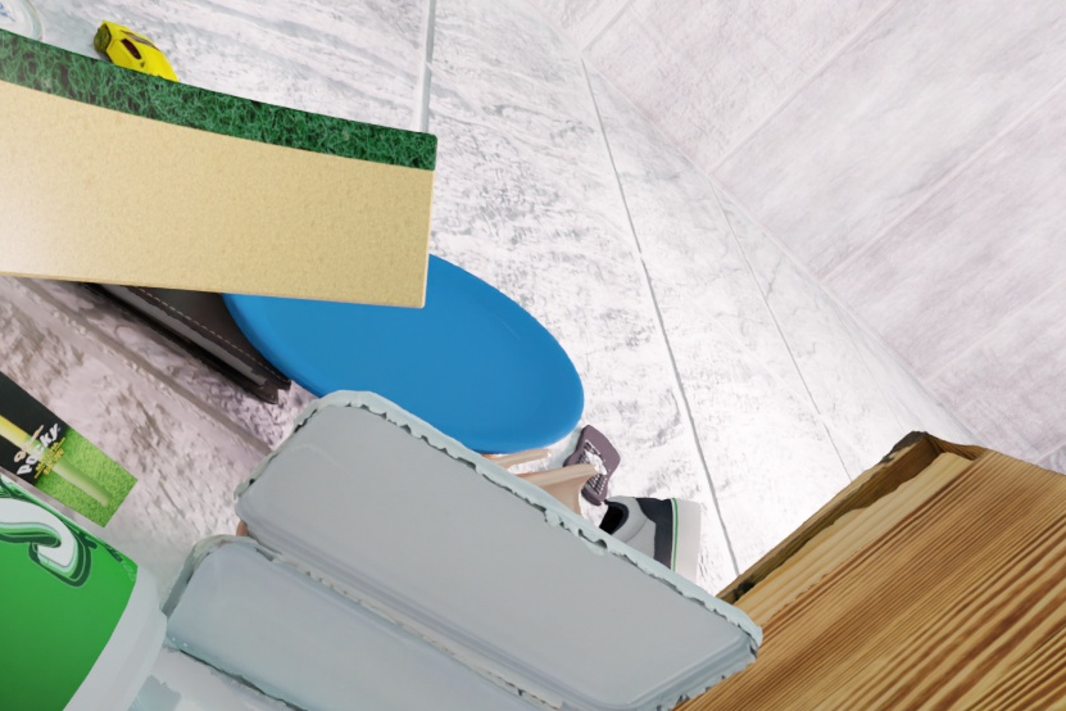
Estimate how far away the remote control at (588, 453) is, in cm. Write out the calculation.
Edge pixels: (610, 441), (581, 496)
Physical size parallel to the image plane ≈ 5.3 cm
Apparent size = √((610 − 581)² + (496 − 441)²) = 62 px
Focal length ≈ 1180 px
Distance = focal length × physical size / apparent size = 1180 × 5.3 / 62 = 100.9 cm
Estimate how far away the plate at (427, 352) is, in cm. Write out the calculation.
Edge pixels: (224, 297), (578, 420)
Physical size parallel to the image plane ≈ 21.9 cm
Apparent size = √((578 − 224)² + (420 − 297)²) = 375 px
Distance = focal length × physical size / apparent size = 1180 × 21.9 / 375 = 68.9 cm
